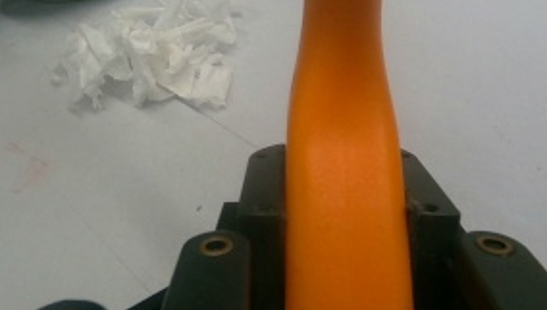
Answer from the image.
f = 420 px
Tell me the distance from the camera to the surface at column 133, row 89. roughly 292 millimetres
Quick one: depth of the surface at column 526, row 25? roughly 266 millimetres
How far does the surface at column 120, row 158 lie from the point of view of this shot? roughly 253 millimetres
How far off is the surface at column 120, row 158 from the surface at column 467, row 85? roughly 211 millimetres
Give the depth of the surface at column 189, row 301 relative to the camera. roughly 59 millimetres
